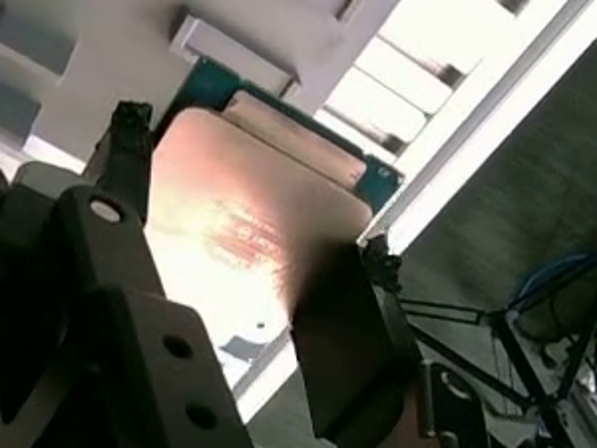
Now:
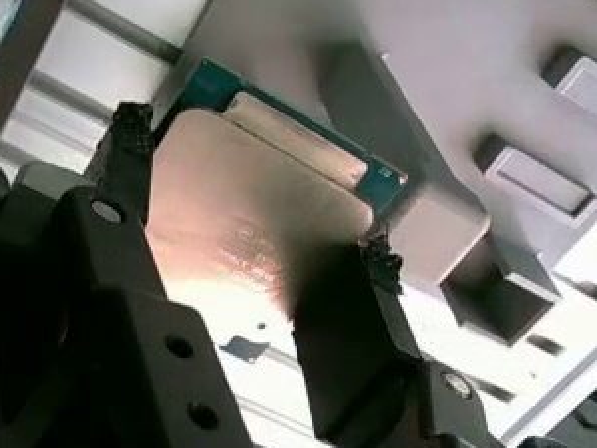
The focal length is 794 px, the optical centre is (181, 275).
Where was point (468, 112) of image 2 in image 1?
out of view
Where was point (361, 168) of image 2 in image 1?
moved
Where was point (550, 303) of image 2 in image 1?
hidden
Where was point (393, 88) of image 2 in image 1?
out of view
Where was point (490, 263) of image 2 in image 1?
hidden
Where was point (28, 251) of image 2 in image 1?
on the gripper
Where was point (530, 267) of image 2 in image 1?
hidden
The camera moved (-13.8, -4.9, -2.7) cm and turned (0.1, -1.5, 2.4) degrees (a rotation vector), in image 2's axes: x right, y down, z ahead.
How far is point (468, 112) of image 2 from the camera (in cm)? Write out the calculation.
Same point in image 1: out of view, so can't triangulate
Estimated depth ≈ 35.6 cm
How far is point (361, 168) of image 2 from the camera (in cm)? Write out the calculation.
Same point in image 1: it moved, so can't triangulate
Estimated depth ≈ 14.2 cm
